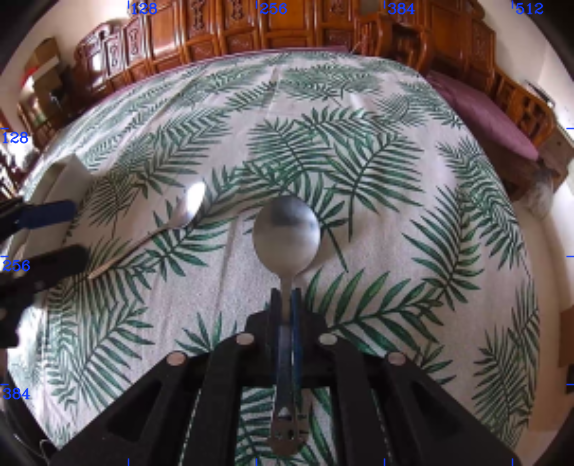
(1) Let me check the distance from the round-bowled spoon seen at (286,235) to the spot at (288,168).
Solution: Straight line: 2.8 in.
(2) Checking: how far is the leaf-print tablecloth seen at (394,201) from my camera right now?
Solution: The camera is 6.3 in from the leaf-print tablecloth seen at (394,201).
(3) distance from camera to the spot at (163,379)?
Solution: Its depth is about 2.1 in.
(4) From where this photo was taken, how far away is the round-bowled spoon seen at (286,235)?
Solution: 5.5 in or so.
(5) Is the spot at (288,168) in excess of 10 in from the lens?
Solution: no
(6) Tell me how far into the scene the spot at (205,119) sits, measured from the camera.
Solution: Its depth is about 9.5 in.
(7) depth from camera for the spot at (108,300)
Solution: Looks like 5.3 in.
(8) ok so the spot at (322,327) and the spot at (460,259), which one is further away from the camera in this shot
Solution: The spot at (460,259).
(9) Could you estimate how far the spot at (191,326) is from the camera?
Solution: Maybe 4.9 in.
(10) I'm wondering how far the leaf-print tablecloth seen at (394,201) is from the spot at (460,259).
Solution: Estimated: 2.8 in.
